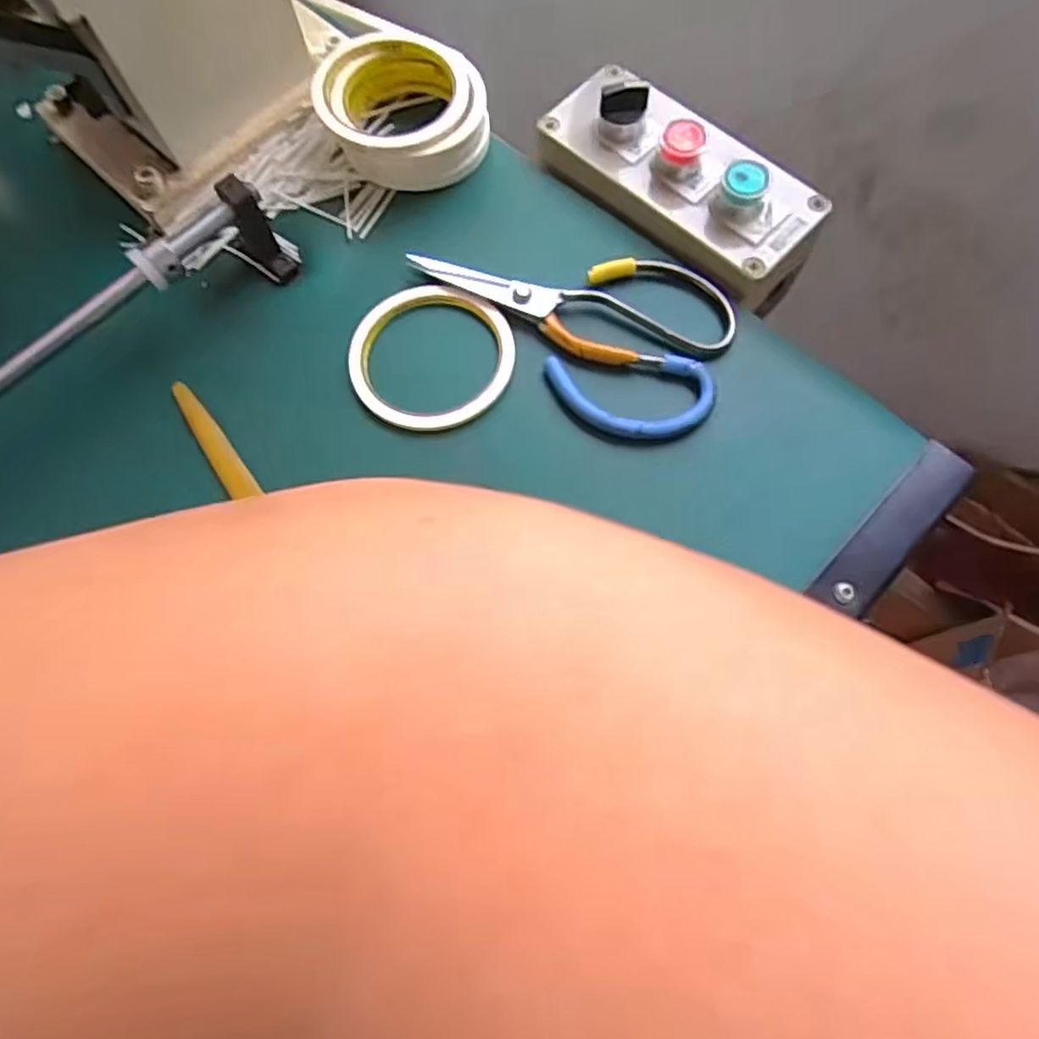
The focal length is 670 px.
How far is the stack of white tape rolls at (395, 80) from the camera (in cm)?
41.8
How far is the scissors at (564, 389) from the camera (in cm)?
38.3
